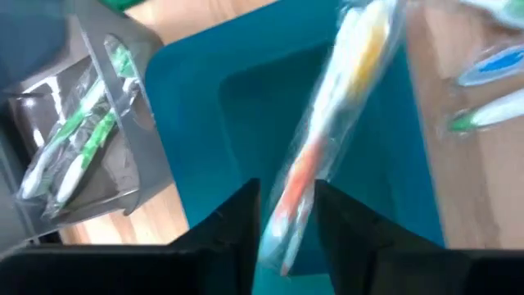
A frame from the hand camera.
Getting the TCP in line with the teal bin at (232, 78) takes 3.4 centimetres left and 3.8 centimetres up.
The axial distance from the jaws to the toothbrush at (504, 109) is 6.0 centimetres.
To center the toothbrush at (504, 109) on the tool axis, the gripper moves 13.4 centimetres right and 2.4 centimetres up.
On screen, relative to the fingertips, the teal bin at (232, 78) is higher.
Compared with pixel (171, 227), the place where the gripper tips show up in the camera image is higher.
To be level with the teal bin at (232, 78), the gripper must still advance 10.8 centimetres.
